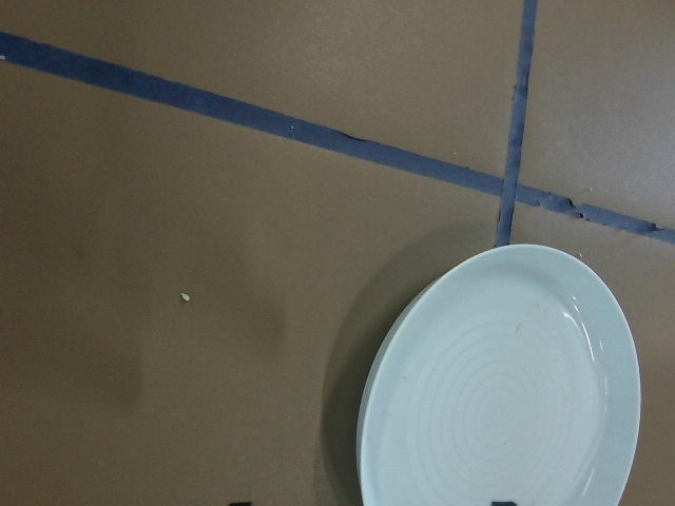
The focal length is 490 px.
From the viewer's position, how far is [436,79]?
9.75 inches

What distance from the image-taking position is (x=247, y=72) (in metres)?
0.206

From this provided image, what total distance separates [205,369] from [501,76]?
0.699 ft

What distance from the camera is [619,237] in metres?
0.311

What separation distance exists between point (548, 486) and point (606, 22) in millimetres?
282

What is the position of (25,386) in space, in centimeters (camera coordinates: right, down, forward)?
(-11.1, 4.6, 17.4)

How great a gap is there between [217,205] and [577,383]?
233 millimetres

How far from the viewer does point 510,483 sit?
27.1 cm

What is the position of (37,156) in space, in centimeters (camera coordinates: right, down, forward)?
(-10.7, -3.5, 17.4)

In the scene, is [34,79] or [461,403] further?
[461,403]

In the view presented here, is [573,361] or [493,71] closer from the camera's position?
[493,71]

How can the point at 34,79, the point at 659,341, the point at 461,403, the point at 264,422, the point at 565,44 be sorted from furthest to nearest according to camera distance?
the point at 659,341, the point at 565,44, the point at 461,403, the point at 264,422, the point at 34,79

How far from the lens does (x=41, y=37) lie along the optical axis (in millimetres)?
174

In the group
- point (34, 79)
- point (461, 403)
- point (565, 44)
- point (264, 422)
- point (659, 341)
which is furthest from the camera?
point (659, 341)

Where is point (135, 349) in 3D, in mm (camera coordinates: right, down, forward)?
(-78, 36, 189)

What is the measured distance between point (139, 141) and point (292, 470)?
0.153 m

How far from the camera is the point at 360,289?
231 mm

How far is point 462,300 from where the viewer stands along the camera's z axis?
251mm

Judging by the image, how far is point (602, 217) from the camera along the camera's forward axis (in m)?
0.303

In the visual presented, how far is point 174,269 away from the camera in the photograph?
195 mm

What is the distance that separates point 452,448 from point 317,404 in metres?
0.081

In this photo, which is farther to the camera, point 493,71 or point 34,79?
point 493,71

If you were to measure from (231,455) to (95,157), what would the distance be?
0.131m
